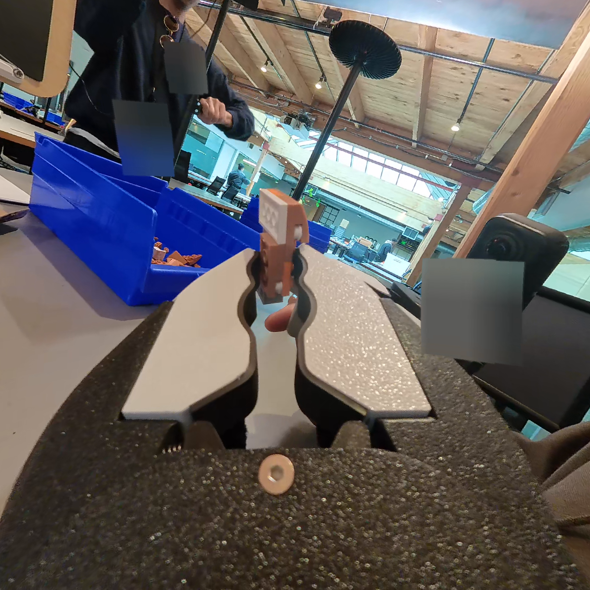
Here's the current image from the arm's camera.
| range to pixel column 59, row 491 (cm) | 5.2 |
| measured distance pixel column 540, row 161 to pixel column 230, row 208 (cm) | 248.4 |
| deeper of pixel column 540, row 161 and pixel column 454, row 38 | pixel column 454, row 38 |
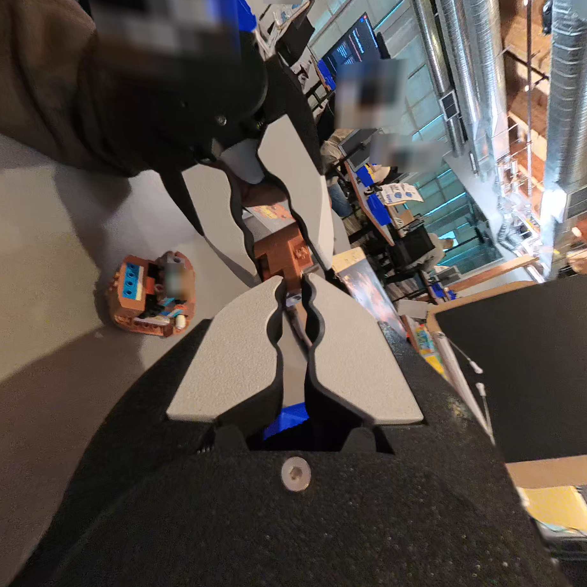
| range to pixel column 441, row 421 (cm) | 6.3 |
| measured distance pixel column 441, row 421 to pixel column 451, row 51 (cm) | 666.4 |
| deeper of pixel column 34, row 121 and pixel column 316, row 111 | pixel column 316, row 111 |
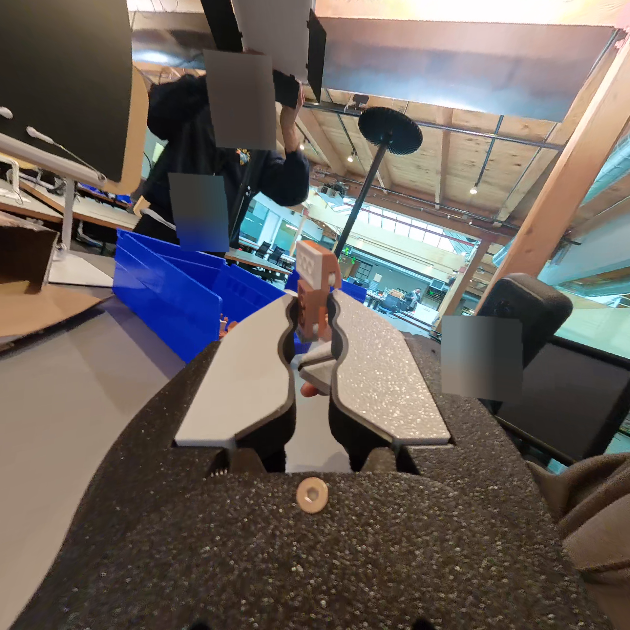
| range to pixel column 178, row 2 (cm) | 271.2 |
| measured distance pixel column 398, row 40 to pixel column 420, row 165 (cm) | 314.3 |
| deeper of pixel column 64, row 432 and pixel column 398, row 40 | pixel column 398, row 40 |
